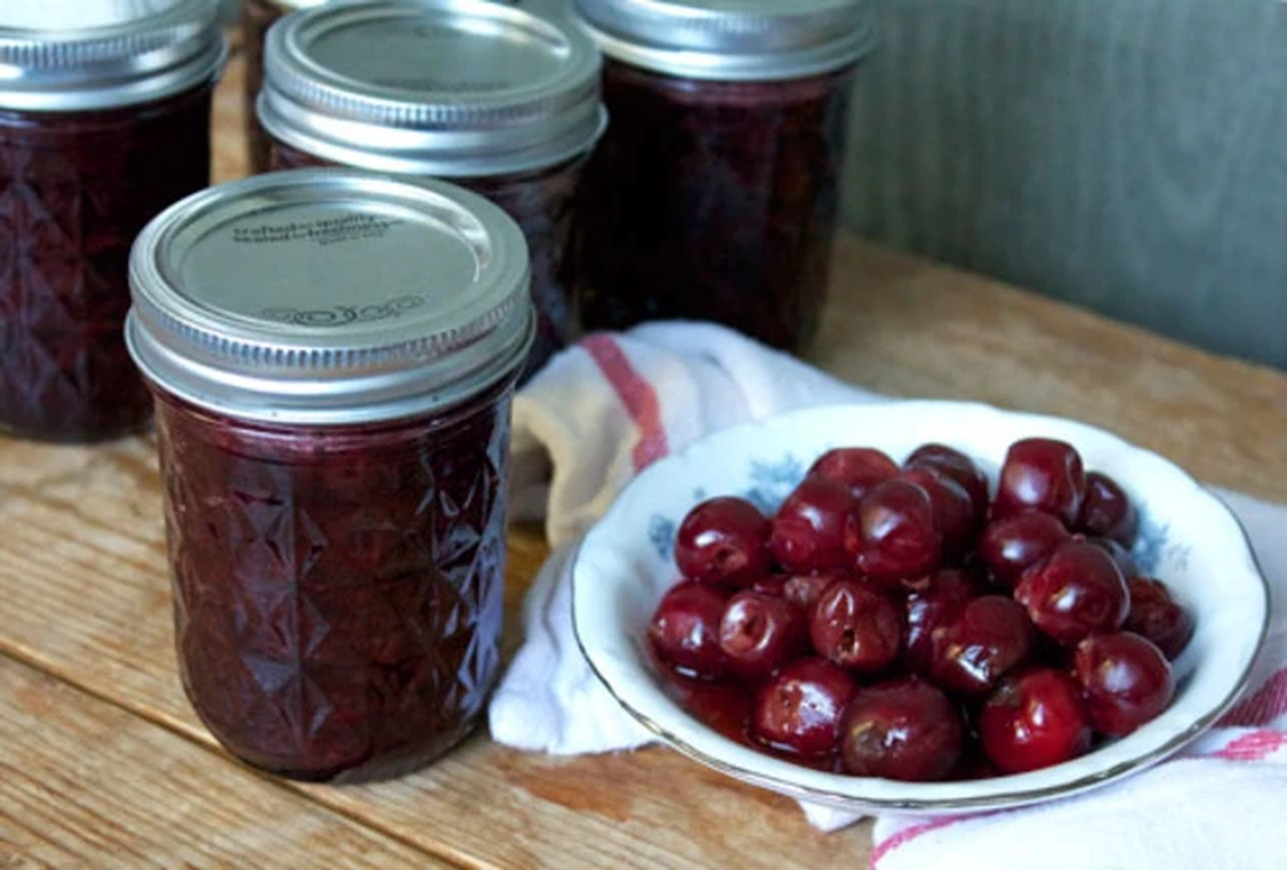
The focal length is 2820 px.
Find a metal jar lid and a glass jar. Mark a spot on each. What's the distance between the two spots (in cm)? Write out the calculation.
Metal jar lid: pixel (330, 298), depth ≈ 51.0 cm
Glass jar: pixel (332, 459), depth ≈ 49.7 cm
Gap in the image plane ≈ 2.9 cm
Depth gap = 51.0 - 49.7 = 1.3 cm
Distance = √(gap in the image plane² + depth gap²) = √(2.9² + 1.3²) = 3.2 cm
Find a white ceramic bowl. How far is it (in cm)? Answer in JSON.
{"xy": [899, 426], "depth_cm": 60.6}
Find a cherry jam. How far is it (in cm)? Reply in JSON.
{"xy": [338, 581], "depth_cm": 51.1}
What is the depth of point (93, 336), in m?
0.626
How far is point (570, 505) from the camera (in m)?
0.614
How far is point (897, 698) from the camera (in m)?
0.520
